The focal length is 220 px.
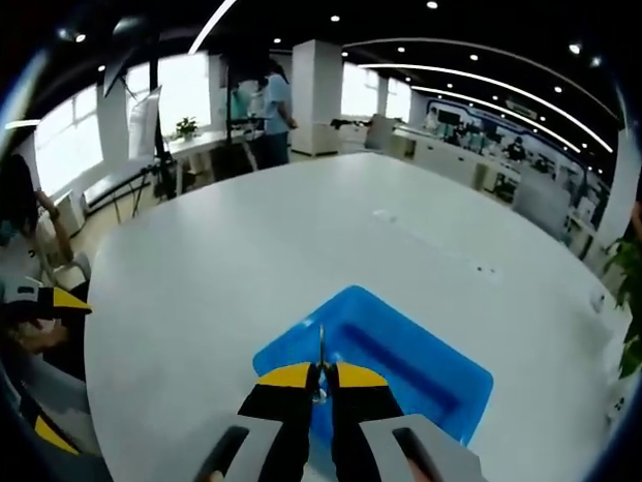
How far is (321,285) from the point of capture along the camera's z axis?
27.6cm

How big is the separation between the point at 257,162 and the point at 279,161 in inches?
8.83

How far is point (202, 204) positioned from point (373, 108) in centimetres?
523.9

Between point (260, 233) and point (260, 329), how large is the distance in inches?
7.76

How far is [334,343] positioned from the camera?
0.665ft

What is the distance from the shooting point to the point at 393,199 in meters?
0.53

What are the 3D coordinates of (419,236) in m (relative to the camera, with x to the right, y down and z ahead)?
(0.186, -0.011, 0.386)

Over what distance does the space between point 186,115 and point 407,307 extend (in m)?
4.30

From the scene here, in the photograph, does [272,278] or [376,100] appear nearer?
[272,278]

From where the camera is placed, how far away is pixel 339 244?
354 millimetres

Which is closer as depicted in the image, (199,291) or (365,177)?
(199,291)

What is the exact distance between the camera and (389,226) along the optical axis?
412 millimetres

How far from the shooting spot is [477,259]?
0.34 m

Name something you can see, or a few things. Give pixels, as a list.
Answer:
- tweezers (321,350)

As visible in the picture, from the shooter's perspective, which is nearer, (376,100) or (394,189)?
(394,189)

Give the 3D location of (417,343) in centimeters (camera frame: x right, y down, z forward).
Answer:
(8.7, 9.1, 16.8)

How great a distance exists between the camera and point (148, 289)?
0.815 ft

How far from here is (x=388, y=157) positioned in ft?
3.15
